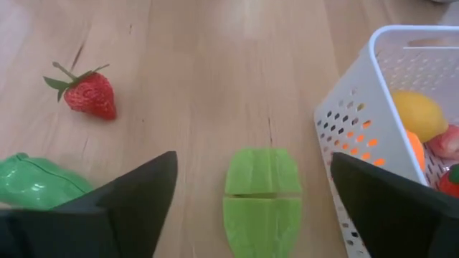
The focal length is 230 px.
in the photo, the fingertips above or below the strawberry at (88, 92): below
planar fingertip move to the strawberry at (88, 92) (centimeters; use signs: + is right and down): [-11, -2]
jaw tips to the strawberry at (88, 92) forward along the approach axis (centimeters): 6
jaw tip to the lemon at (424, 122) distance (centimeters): 15
